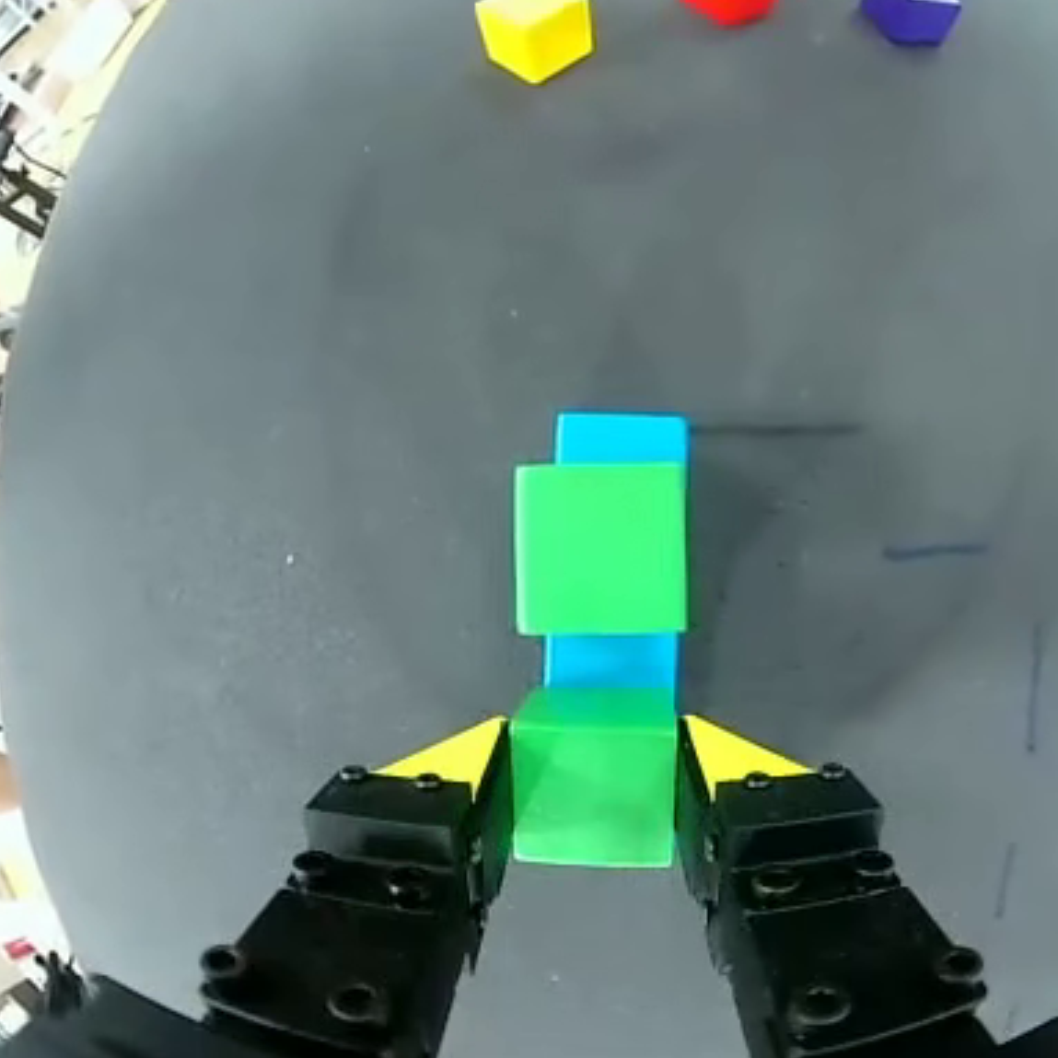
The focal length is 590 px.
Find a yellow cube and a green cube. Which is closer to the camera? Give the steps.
Yellow cube: pixel (531, 20), depth ~ 14.3 cm
Green cube: pixel (600, 526), depth ~ 10.1 cm
Comparison: 10.1 < 14.3
Answer: green cube
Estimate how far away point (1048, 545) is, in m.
0.154
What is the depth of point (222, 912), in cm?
15.2
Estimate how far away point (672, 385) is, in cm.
16.2
